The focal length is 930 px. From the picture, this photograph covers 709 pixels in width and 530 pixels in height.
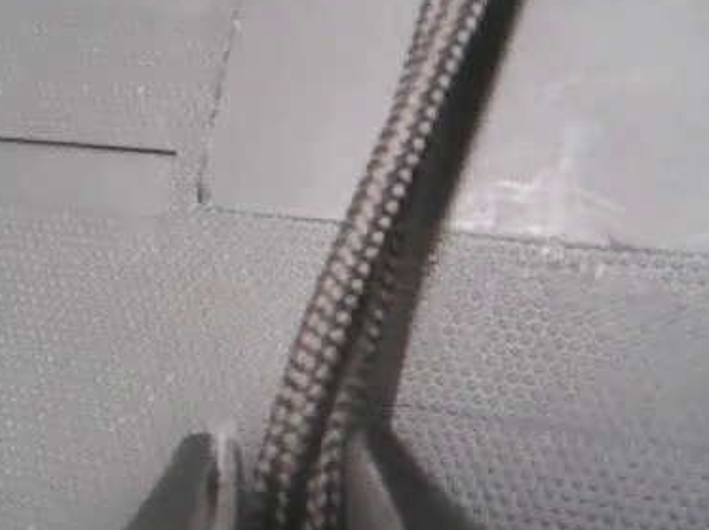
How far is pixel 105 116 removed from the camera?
0.491 feet

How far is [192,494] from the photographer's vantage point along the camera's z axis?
94 mm

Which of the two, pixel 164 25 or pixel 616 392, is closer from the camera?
pixel 616 392

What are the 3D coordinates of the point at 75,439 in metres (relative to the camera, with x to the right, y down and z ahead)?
(-0.041, 0.026, 0.135)

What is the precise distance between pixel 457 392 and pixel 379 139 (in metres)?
0.04

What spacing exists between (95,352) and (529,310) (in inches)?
2.51

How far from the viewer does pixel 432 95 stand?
13.6cm

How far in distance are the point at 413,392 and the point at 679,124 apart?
49 mm

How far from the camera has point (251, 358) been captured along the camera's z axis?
0.434 feet

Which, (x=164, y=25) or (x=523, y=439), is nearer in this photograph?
(x=523, y=439)

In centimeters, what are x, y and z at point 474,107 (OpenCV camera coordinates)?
(1.7, -2.2, 13.4)

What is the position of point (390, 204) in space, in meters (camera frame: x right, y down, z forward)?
(0.005, -0.009, 0.133)

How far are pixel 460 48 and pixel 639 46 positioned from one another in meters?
0.02

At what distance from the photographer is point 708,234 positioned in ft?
0.40

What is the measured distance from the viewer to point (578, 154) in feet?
0.42

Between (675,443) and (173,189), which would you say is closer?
(675,443)

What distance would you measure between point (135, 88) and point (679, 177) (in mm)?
82

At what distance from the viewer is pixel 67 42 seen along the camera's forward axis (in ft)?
0.51

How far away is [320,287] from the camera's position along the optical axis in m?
0.13

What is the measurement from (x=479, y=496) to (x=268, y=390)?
1.26 inches

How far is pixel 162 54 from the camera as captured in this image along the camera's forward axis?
150 mm
